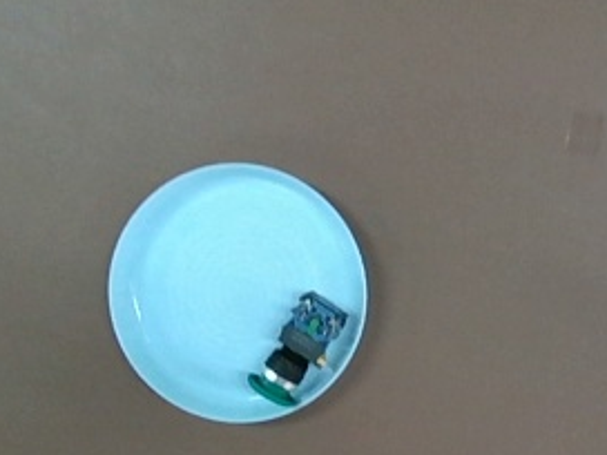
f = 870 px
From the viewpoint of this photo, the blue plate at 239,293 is 64.5cm away.
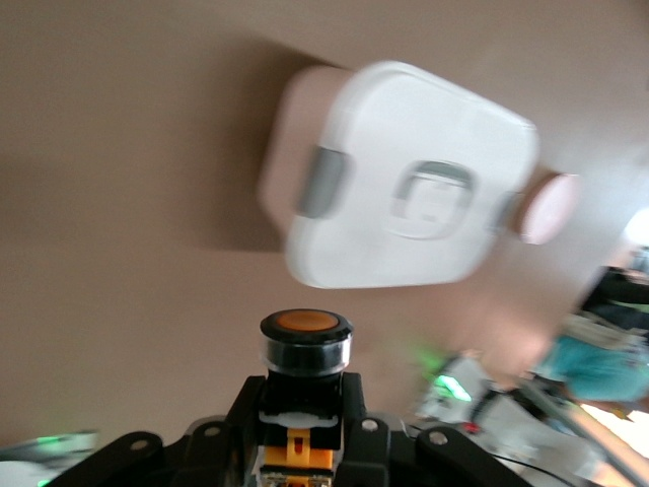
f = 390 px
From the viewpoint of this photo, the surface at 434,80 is 36.2cm away.
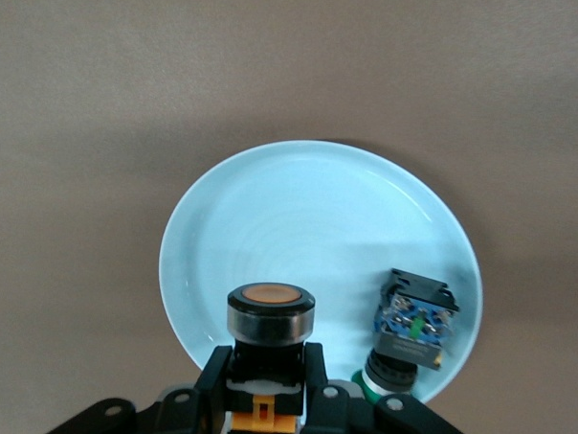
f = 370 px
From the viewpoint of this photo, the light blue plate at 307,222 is 21.2cm away.
